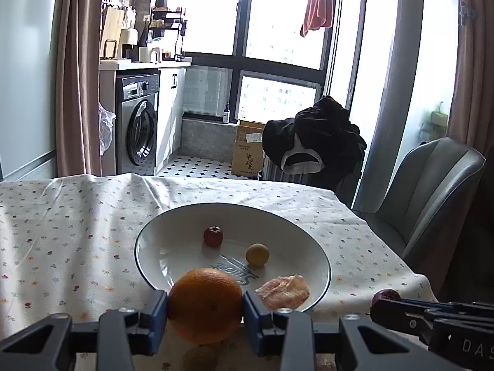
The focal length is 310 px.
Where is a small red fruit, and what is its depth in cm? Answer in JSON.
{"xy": [214, 234], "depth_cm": 37.1}
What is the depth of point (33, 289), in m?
0.282
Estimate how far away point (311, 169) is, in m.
1.214
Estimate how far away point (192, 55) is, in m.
2.594
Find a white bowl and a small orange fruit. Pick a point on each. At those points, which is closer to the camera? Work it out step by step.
White bowl: at (170, 247), depth ≈ 35.0 cm
Small orange fruit: at (204, 303), depth ≈ 13.7 cm
Depths: 13.7 < 35.0
Answer: small orange fruit
